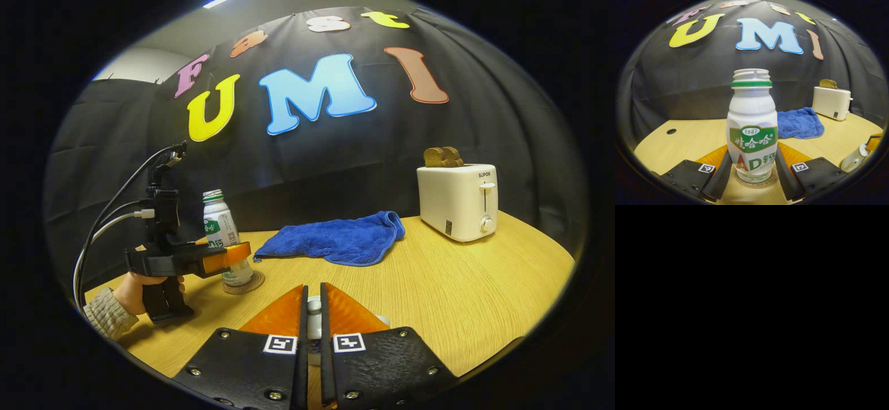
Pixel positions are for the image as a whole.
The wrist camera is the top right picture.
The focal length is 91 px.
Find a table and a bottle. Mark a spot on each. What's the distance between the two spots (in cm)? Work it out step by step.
Table: pixel (688, 139), depth ≈ 25.0 cm
Bottle: pixel (752, 125), depth ≈ 7.4 cm
Gap across the image ≈ 26.7 cm
Depth gap = 25.0 − 7.4 = 17.6 cm
Distance = √(gap across the image² + depth gap²) = √(26.7² + 17.6²) = 32.0 cm
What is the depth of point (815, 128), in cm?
27.3
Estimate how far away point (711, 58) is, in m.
0.341
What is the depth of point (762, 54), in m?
0.377
